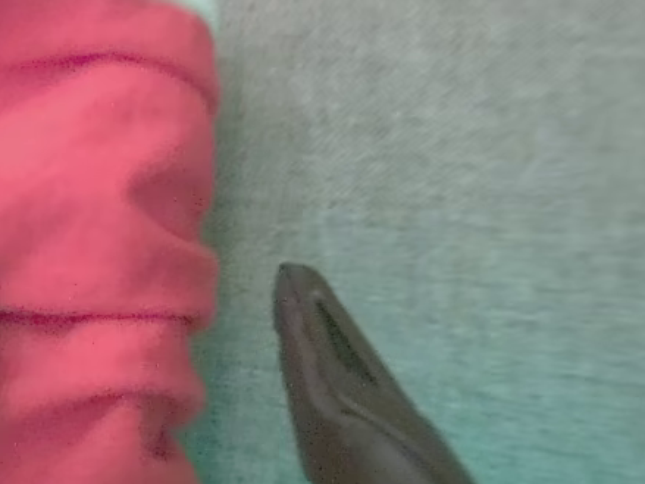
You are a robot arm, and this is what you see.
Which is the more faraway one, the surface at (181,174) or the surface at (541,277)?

The surface at (541,277) is further.

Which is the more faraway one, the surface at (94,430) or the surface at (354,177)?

The surface at (354,177) is further.

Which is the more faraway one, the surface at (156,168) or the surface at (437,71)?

The surface at (437,71) is further.

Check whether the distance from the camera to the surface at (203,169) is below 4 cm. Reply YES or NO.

NO

